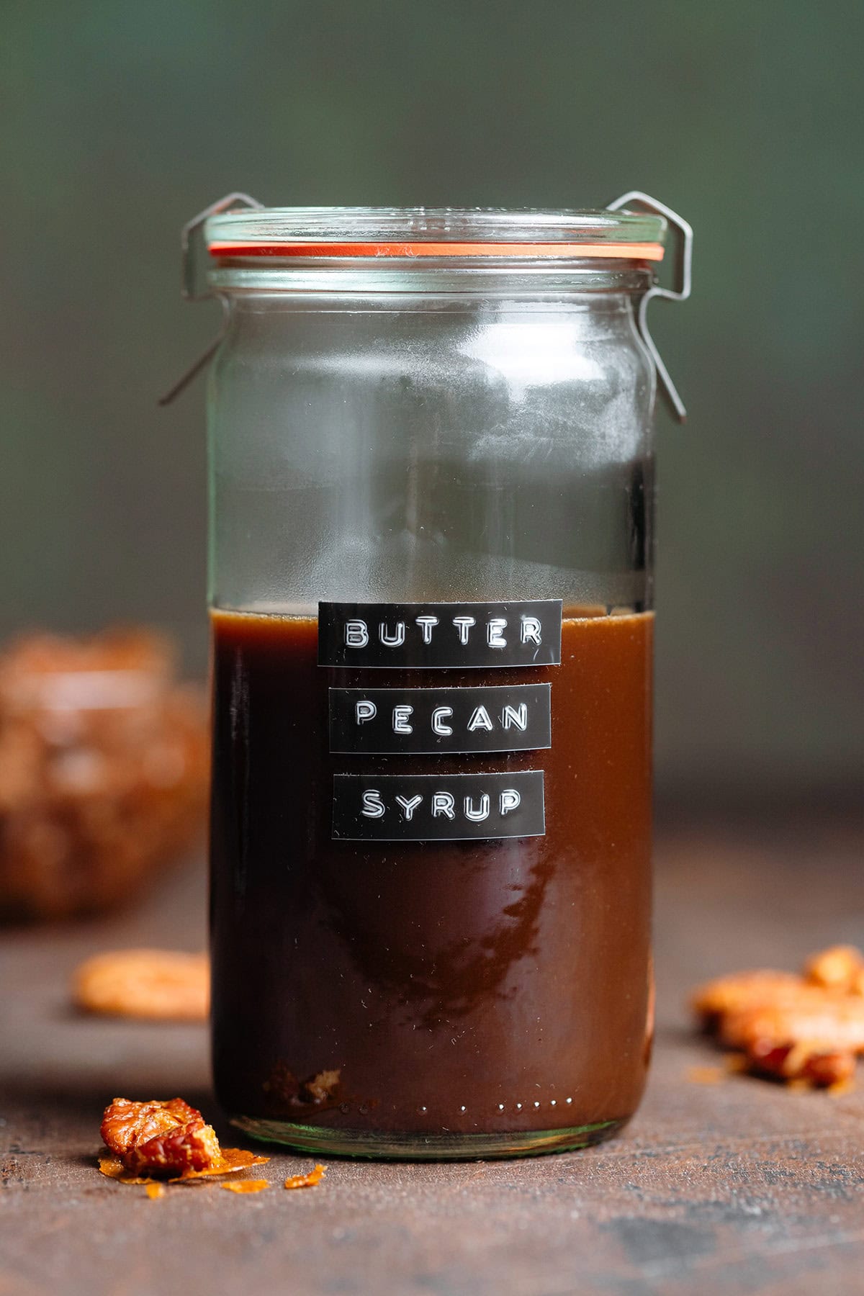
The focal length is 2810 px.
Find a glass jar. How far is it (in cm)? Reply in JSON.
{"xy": [432, 675], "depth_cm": 38.0}
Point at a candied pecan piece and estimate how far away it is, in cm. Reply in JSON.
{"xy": [145, 984], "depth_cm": 49.2}
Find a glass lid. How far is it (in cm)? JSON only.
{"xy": [434, 231], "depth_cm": 37.9}
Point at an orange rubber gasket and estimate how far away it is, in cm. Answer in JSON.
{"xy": [443, 249], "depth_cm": 37.9}
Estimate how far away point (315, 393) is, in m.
0.39
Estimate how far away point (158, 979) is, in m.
0.50
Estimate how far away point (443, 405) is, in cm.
38.4
